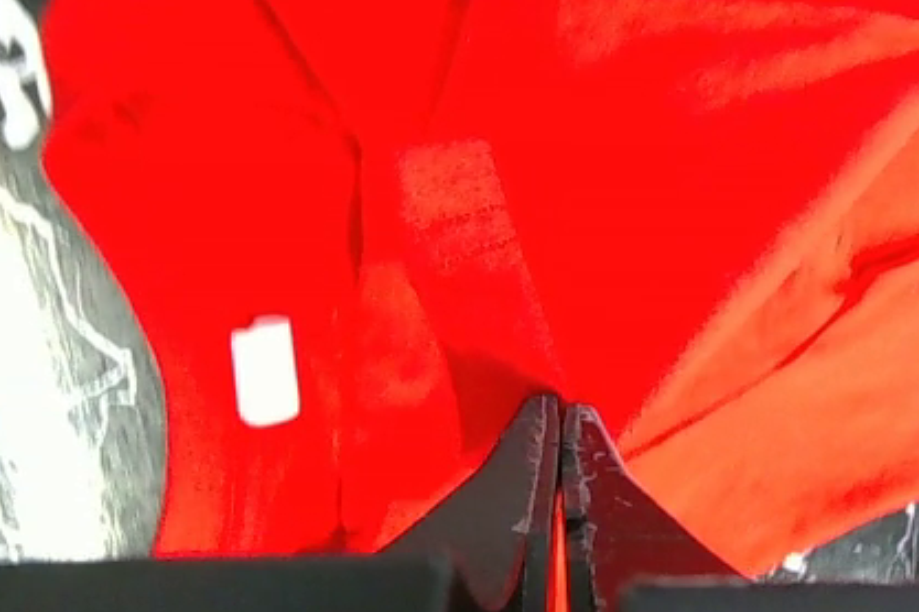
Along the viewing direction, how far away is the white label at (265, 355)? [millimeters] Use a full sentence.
The depth of the white label at (265, 355) is 234 millimeters.

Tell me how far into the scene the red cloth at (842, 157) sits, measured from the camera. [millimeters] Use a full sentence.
The distance between the lens and the red cloth at (842, 157) is 300 millimeters.

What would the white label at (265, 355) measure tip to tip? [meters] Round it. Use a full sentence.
The estimate for the length of the white label at (265, 355) is 0.03 meters.

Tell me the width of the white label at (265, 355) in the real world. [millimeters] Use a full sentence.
The estimated width of the white label at (265, 355) is 15 millimeters.

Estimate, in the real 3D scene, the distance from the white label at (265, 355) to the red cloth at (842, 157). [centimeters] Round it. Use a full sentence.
The direct distance between the white label at (265, 355) and the red cloth at (842, 157) works out to 20 centimeters.

